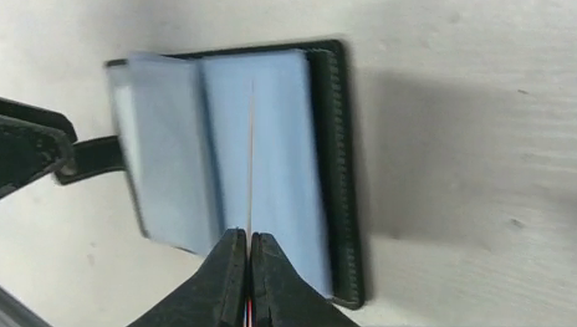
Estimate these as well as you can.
Q: How do the surface at 372,223 and the surface at 265,281 compare, which is closer to the camera?
A: The surface at 265,281
Q: How do the surface at 445,1 and the surface at 274,315 compare, which is closer to the camera?
A: The surface at 274,315
Q: Length of the straight line joining the surface at 445,1 and the surface at 274,315 in cm? Round it.
A: 11 centimeters
